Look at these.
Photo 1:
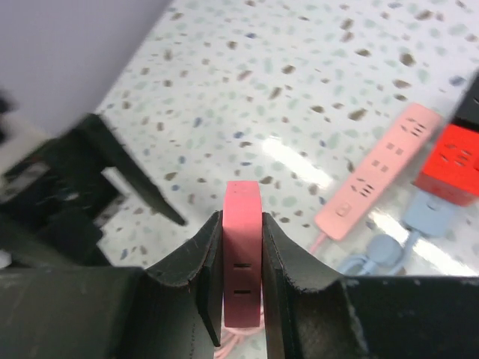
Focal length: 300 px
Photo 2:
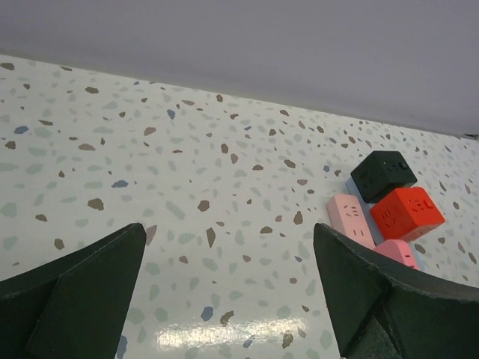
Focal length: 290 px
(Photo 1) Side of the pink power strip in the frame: right.
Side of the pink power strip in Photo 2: right.
